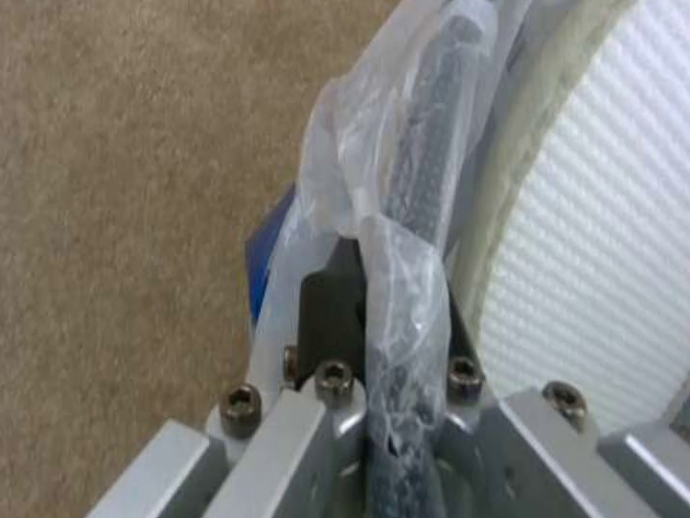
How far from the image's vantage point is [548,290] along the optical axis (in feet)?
0.487

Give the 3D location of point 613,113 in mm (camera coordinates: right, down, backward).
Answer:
(78, -32, -139)

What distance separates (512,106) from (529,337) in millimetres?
56

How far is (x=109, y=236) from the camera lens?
32.1 cm

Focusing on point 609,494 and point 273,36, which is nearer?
point 609,494

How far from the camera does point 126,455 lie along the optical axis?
29.9 centimetres

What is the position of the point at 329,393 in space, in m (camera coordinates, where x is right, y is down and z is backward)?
(-0.003, 0.020, -0.091)

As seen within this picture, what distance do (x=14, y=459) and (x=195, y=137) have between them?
20.5 centimetres

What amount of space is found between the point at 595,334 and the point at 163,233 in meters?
0.281

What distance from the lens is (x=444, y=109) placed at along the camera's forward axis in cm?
11.3

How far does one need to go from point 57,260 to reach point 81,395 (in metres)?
0.072

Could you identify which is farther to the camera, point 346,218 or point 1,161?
point 1,161

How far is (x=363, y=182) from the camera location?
0.117 meters

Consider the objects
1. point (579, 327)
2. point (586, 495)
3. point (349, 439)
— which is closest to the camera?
point (586, 495)

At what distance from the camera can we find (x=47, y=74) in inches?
12.92

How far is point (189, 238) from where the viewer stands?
1.119 feet

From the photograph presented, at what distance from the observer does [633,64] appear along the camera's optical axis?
0.447 feet

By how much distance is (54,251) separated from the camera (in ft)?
1.006

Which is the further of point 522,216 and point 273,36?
point 273,36

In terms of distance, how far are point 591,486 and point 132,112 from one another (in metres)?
0.356

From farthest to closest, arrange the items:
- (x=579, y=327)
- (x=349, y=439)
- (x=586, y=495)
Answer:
(x=579, y=327) > (x=349, y=439) > (x=586, y=495)

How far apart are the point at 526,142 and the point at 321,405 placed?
8.5 cm

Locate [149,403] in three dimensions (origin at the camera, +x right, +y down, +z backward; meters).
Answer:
(-0.134, 0.074, -0.309)
